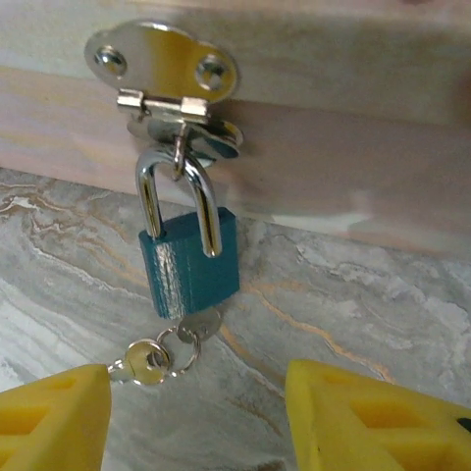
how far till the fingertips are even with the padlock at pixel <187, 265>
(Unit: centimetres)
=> Roughly 2.0 centimetres.
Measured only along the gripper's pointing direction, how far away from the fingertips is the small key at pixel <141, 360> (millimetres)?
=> 21 millimetres ahead.
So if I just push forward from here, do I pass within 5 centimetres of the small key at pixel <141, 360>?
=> Yep.
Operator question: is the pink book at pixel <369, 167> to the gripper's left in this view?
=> Nope.
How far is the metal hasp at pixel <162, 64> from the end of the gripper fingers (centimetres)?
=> My estimate: 7.1 centimetres.
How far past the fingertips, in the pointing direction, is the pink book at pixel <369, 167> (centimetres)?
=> 0.8 centimetres or so.
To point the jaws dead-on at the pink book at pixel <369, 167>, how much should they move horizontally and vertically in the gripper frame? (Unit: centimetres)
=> Move the gripper 3.5 centimetres to the right and 5.1 centimetres up.
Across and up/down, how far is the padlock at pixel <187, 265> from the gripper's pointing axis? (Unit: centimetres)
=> To line the gripper up with the padlock at pixel <187, 265> in its own frame, it should move 0.3 centimetres to the left and 2.1 centimetres up.
